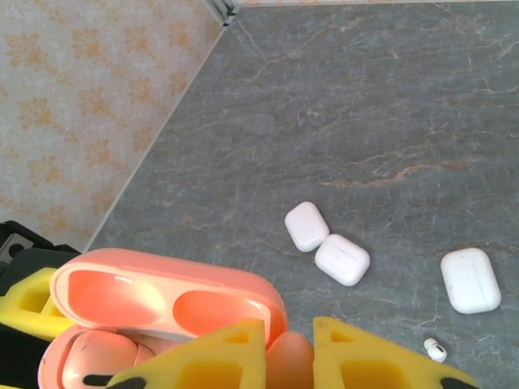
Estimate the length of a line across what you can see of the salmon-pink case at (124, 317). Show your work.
Physical span ≈ 5.6 cm
Opposite edges: (51, 342), (253, 274)
Apparent span = √((253 - 51)² + (342 - 274)²) = 213 px
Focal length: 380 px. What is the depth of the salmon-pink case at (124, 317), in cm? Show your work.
Depth = focal length × physical span / apparent span = 380 × 5.6 / 213 = 10.0 cm
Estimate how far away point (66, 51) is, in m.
0.619
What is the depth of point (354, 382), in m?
0.071
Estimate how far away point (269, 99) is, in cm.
61.2
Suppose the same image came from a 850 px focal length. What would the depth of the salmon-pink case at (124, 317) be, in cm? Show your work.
Depth = focal length × physical span / apparent span = 850 × 5.6 / 213 = 22.3 cm
